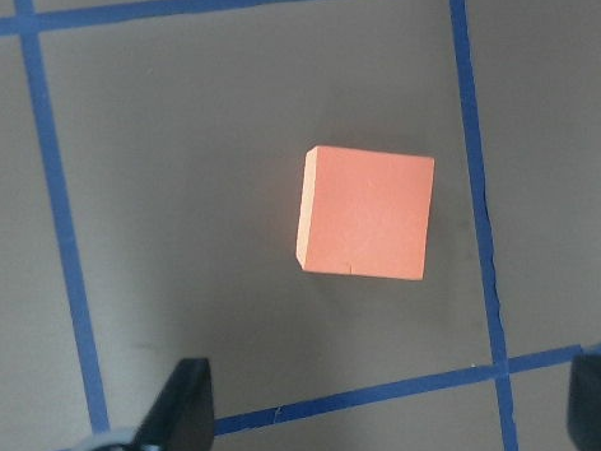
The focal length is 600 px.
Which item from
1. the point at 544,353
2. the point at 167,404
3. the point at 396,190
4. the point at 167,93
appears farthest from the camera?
the point at 544,353

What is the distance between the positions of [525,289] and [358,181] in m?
0.146

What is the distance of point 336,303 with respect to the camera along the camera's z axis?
355mm

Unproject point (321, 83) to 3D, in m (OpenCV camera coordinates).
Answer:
(0.012, -0.082, 0.346)

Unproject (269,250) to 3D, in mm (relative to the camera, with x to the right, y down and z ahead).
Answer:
(-18, 15, 351)

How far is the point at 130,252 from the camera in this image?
13.64 inches

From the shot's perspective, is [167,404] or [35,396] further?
[35,396]

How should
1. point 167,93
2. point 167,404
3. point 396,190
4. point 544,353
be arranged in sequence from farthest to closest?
point 544,353 > point 167,93 > point 396,190 > point 167,404

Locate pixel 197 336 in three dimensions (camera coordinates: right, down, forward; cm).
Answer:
(-5.9, 6.5, 35.2)

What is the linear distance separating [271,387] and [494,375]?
13.8 cm

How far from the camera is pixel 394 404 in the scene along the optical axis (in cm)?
36.1

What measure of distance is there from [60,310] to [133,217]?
0.066 m

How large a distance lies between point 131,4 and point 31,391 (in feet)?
0.736

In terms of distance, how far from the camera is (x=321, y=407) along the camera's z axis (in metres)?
0.358

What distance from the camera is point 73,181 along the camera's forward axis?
1.122 ft

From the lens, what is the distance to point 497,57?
0.350m

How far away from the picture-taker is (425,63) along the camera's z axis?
348mm

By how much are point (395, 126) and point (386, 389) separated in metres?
0.159

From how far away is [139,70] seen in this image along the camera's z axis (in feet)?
1.114

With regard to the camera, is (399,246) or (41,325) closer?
(399,246)

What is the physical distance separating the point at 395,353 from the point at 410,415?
4.1cm

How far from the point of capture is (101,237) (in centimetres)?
34.5

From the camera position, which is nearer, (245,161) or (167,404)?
(167,404)
